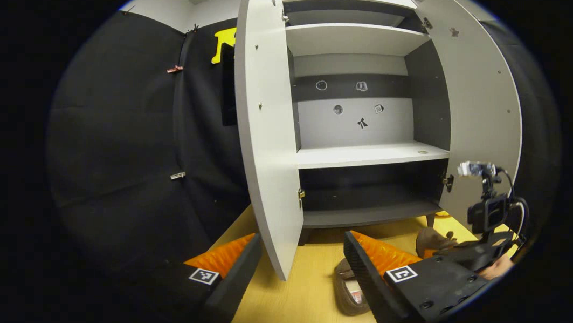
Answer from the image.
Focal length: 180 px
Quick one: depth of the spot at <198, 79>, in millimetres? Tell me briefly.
The depth is 833 mm.
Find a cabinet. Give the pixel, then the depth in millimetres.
<371, 214>, 466 mm
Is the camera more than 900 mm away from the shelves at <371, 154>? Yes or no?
No
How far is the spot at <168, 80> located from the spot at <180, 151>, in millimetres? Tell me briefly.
approx 489 mm
